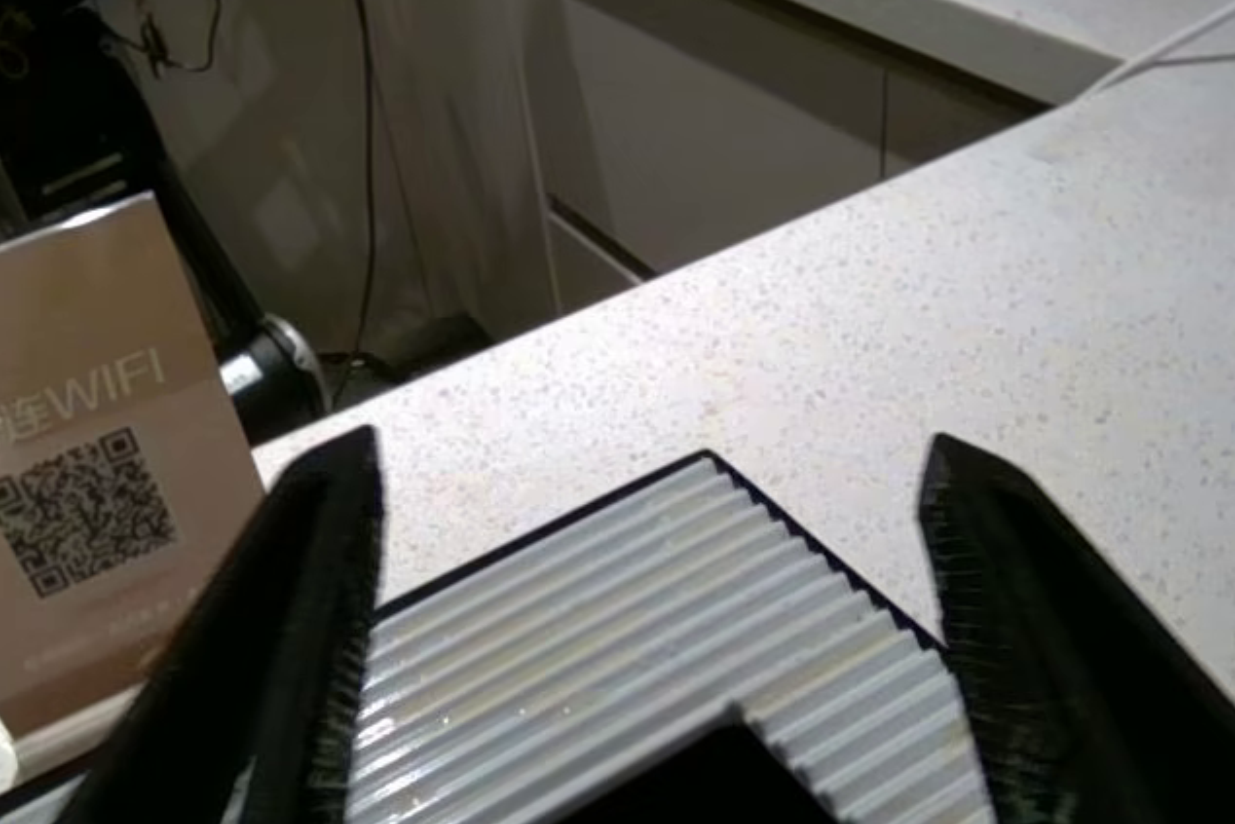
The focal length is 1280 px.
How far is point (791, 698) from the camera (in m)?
0.18
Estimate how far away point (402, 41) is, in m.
1.61
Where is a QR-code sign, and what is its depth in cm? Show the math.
Pixel: (82, 513)
Edges: (8, 544), (153, 481)
Size in pixels = √((153 - 8)² + (544 - 481)²) = 158 px
Physical size ≈ 4.4 cm
Distance from the camera = focal length · physical size / size in pixels = 1280 · 4.4 / 158 = 35.6 cm
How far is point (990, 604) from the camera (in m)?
0.12
